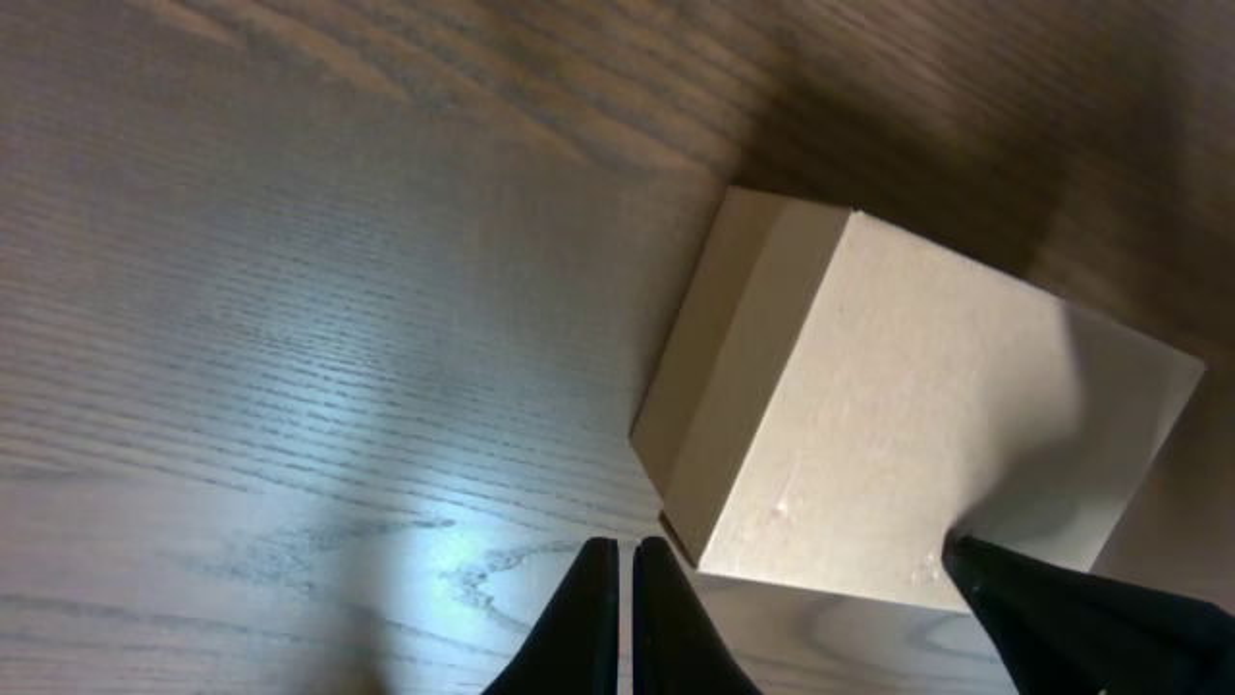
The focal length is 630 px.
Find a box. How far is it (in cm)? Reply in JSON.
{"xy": [894, 402], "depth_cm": 22.0}
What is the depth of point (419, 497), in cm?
29.7
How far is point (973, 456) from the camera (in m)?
0.238
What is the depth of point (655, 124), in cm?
27.1
